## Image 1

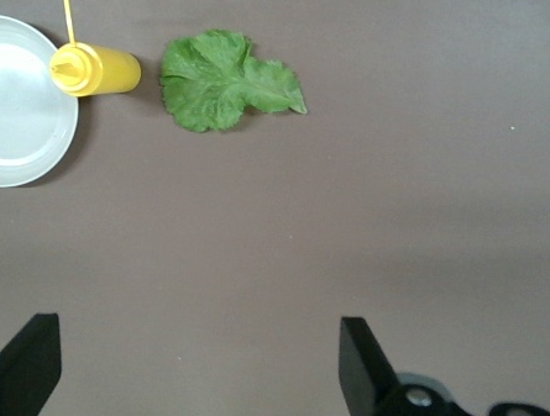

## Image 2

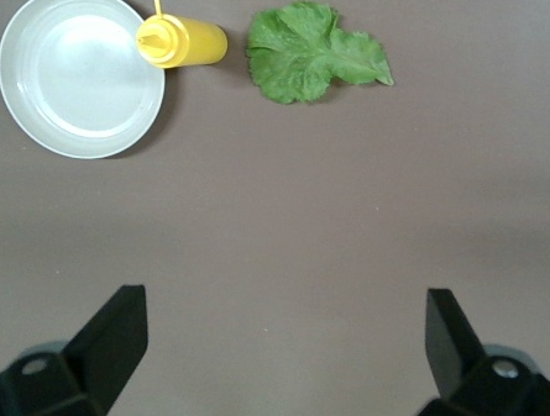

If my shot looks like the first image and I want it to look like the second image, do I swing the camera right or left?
Left.

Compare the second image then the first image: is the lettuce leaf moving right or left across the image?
Left.

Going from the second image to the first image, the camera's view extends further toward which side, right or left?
Right.

